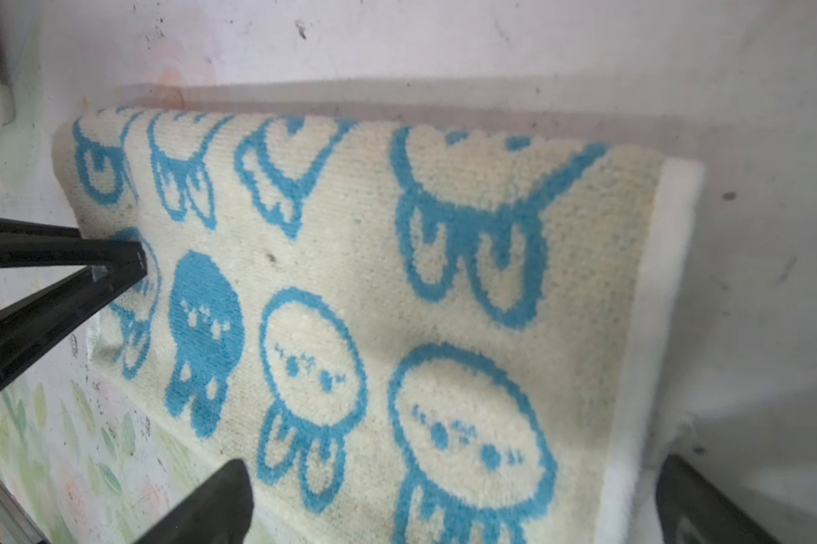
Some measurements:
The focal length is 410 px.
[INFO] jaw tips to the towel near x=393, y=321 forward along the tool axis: 3 centimeters
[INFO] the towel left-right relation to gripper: Left
